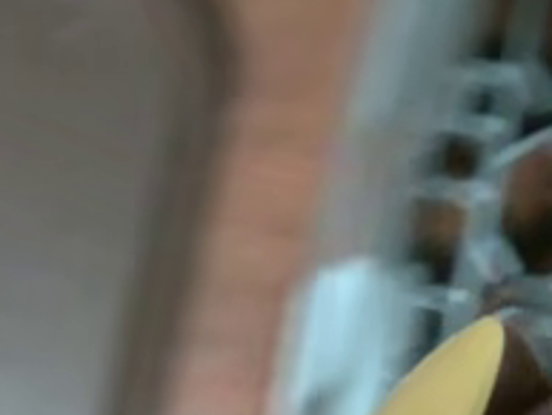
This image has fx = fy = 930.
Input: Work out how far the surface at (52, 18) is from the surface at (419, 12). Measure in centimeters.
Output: 12.9
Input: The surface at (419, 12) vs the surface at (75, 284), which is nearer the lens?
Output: surface at (419, 12)
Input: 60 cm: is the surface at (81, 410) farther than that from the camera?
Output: no
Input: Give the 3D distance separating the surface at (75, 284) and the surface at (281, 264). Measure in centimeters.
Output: 6.1
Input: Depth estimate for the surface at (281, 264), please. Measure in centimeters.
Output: 28.0
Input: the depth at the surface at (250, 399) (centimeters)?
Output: 27.8
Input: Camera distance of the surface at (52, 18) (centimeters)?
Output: 27.8
